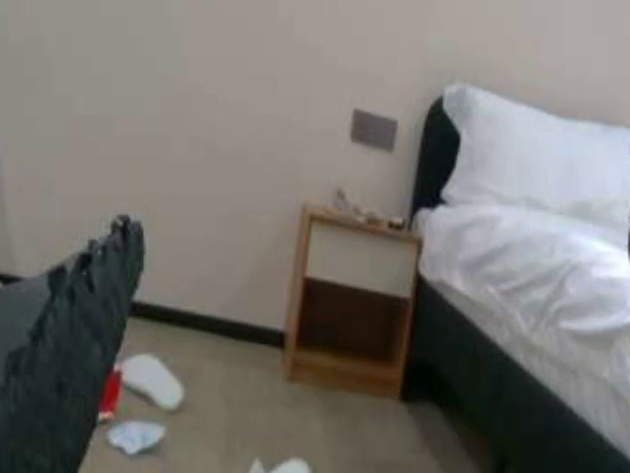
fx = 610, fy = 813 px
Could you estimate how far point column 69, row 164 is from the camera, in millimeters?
2249 millimeters
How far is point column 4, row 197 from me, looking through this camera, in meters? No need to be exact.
2.24 meters
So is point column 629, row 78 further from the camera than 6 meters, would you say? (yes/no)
No
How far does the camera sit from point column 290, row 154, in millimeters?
2324 millimeters
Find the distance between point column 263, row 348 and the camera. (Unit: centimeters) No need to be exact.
232 centimeters
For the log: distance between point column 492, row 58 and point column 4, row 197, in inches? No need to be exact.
74 inches
